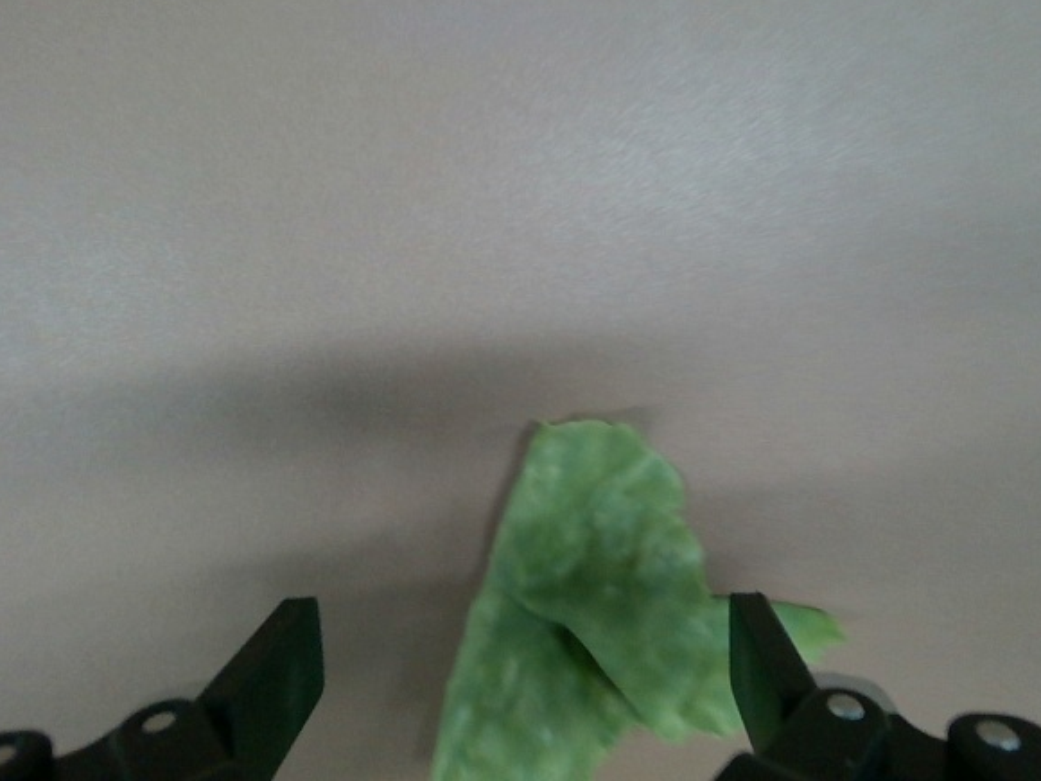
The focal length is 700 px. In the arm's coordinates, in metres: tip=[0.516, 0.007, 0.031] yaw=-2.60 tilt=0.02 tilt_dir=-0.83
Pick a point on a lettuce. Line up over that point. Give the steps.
Lettuce: at (587, 622)
Going straight down, the gripper lands at: (534, 554)
Offset right in the image ≈ 0.015 m
Offset up in the image ≈ -0.020 m
Image right, in the arm's axes = (cos(yaw), sin(yaw)) = (cos(-2.60), sin(-2.60)) = (-0.857, -0.516)
Image up, in the arm's axes = (-sin(yaw), cos(yaw)) = (0.516, -0.857)
Move = offset right · image right + offset up · image up = 0.015 · (-0.857, -0.516) + (-0.020) · (0.516, -0.857) = (-0.023, 0.009) m
Target = tip + move = (0.516, 0.007) + (-0.023, 0.009) = (0.493, 0.016) m
Distance to move = √((-0.023)² + 0.009²) = 0.025 m
Lined up before the move (within 0.02 m)? 0.025 ≥ 0.02, so no
